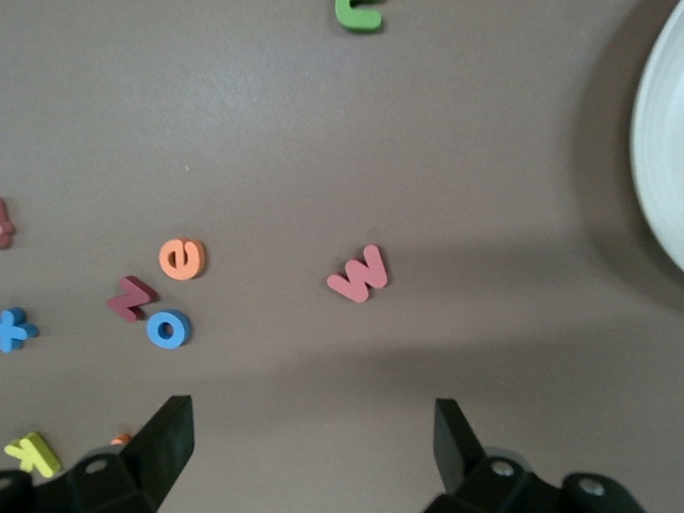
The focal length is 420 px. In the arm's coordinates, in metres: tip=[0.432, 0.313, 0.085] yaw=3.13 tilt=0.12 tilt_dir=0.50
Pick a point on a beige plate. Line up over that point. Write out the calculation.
Beige plate: at (657, 160)
Where the gripper would land: (341, 328)
Error right in the picture ≈ 0.163 m
Error up in the picture ≈ 0.099 m
Picture right, in the arm's axes = (cos(yaw), sin(yaw)) = (cos(3.13), sin(3.13)) = (-1.000, 0.012)
Picture up, in the arm's axes = (-sin(yaw), cos(yaw)) = (-0.012, -1.000)
Move = error right × picture right + error up × picture up = 0.163 × (-1.000, 0.012) + 0.099 × (-0.012, -1.000) = (-0.164, -0.097) m
Target = tip + move = (0.432, 0.313) + (-0.164, -0.097) = (0.268, 0.216) m
Length of the move = √((-0.164)² + (-0.097)²) = 0.191 m
Lined up to begin with (within 0.02 m)? 0.191 ≥ 0.02, so no
